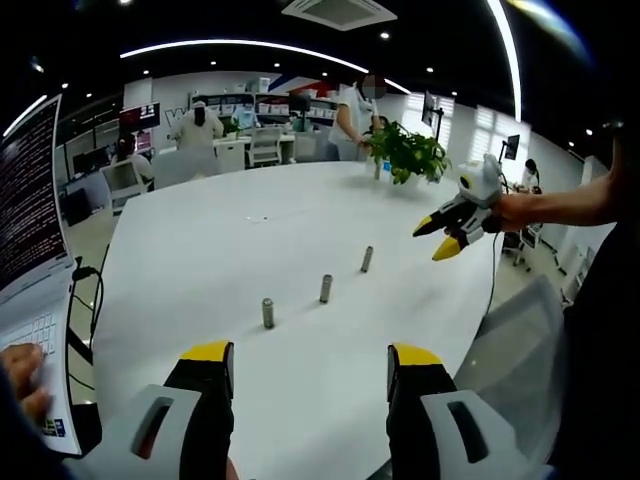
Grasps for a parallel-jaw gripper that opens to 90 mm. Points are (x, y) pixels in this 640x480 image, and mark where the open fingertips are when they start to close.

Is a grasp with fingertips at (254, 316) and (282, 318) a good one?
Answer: Yes

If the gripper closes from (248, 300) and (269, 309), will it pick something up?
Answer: No

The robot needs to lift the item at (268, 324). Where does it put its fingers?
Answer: [[254, 314], [283, 316]]

